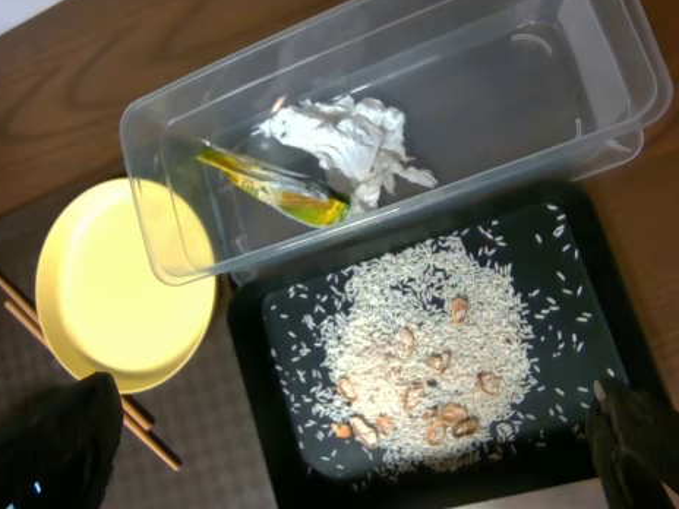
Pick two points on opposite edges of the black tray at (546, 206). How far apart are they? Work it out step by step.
Actual size ≈ 28.6 cm
Opposite edges: (255, 420), (632, 311)
Size in the image = sqrt((632 - 255)^2 + (420 - 311)^2) = 392 px
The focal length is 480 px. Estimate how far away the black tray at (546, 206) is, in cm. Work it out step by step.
Depth = focal length * actual size / size in the image = 480 * 28.6 / 392 = 35.0 cm
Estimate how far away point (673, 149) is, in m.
0.33
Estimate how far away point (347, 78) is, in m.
0.38
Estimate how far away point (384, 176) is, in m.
0.36
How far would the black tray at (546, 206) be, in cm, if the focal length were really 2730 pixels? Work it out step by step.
Depth = focal length * actual size / size in the image = 2730 * 28.6 / 392 = 199.2 cm
